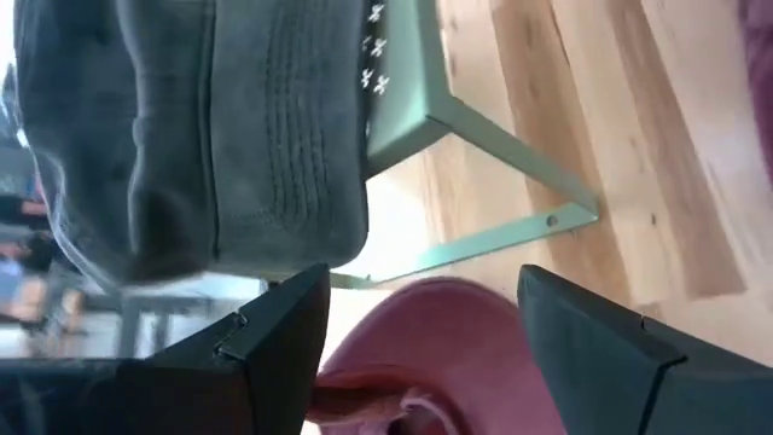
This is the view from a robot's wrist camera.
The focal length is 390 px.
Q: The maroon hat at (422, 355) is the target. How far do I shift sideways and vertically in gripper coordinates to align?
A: Right by 0.011 m, down by 0.116 m.
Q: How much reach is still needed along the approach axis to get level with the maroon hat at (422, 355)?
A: Approx. 0.115 m.
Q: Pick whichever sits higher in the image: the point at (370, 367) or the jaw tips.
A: The jaw tips.
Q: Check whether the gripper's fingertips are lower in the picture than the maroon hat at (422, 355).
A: No.
